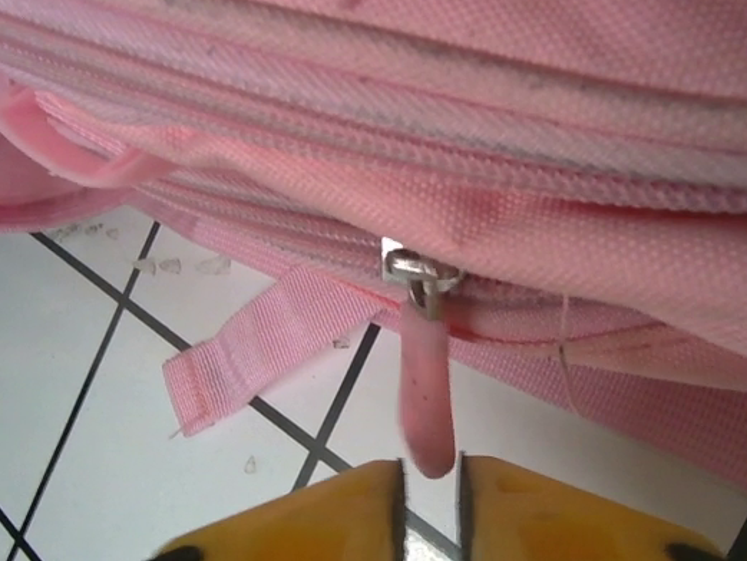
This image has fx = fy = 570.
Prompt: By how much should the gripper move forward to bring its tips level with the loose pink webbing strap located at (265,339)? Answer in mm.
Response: Still 81 mm.

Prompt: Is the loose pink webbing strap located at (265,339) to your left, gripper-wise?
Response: Yes.

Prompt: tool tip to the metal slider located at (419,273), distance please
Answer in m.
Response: Estimated at 0.04 m.

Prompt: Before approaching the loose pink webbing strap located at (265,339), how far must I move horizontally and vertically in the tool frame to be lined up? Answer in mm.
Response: It's 50 mm left and 22 mm down in the gripper's frame.

